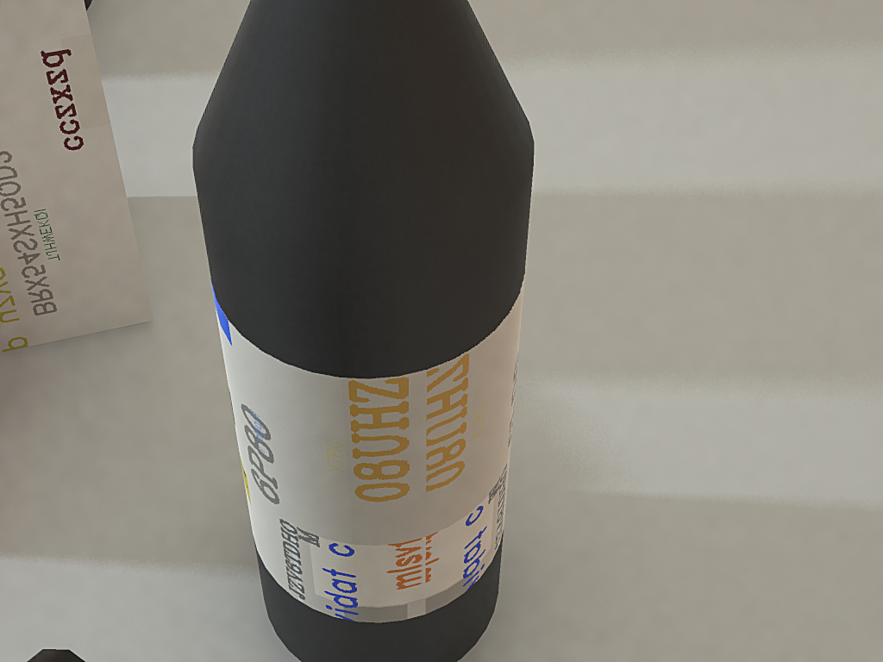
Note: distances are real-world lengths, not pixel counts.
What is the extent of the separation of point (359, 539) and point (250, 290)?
89 mm

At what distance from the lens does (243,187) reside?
0.948 ft

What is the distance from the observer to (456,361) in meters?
0.320

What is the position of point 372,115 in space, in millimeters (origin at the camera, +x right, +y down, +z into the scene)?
(-14, -42, 273)

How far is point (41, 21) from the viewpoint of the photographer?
0.416 m

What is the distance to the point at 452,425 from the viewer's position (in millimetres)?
337

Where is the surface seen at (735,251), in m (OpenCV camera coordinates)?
(0.116, -0.031, 0.552)

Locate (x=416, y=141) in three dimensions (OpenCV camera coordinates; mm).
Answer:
(-5, -38, 278)

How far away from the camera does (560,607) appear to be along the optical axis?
17.59 inches

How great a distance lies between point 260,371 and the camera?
1.071 feet

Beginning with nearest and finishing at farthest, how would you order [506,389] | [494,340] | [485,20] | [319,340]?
[319,340], [494,340], [506,389], [485,20]

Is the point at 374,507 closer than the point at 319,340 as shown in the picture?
No

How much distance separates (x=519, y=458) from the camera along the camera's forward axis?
1.591 ft

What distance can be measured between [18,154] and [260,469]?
154 millimetres

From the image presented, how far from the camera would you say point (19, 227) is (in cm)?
47.1

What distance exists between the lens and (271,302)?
30.3 cm

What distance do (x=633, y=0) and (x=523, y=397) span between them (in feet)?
0.805

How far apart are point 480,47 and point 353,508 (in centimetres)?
12.6

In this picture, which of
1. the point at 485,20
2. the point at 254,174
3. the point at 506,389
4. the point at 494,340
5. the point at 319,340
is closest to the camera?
the point at 254,174

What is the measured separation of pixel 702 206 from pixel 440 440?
0.864 feet

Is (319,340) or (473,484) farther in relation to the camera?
(473,484)

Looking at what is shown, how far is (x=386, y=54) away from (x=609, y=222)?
11.91 inches
